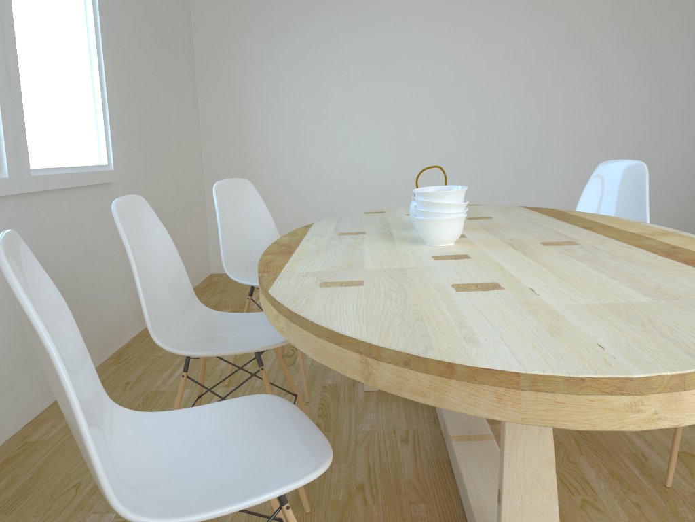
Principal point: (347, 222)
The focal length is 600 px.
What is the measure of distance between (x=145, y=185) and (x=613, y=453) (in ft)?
9.72

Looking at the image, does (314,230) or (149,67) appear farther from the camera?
(149,67)

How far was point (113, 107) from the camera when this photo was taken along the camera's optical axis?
3.33 meters

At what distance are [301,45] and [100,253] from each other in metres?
2.66

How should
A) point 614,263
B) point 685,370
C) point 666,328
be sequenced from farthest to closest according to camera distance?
point 614,263
point 666,328
point 685,370

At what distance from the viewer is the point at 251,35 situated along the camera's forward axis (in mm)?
4988

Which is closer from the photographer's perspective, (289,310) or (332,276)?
(289,310)

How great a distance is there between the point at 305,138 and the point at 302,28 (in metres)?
0.91

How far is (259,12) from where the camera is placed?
4.97 meters

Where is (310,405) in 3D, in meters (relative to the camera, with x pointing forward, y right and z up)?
(2.40, -0.15, -0.73)

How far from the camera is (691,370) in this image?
697 millimetres

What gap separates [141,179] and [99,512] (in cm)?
232

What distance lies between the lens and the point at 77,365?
43.7 inches

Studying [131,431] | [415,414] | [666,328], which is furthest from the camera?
[415,414]

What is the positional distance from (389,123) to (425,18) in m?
0.90

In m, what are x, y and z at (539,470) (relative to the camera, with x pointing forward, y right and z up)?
(1.19, 0.38, -0.49)

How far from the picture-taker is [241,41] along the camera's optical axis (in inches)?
197

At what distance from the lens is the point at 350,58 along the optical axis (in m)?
4.99

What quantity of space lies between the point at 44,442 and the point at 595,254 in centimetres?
200

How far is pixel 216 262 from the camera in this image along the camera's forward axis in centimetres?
522

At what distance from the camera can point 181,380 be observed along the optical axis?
173 cm

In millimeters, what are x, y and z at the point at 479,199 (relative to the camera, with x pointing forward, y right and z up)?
(5104, 1122, 200)

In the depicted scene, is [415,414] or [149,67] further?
[149,67]
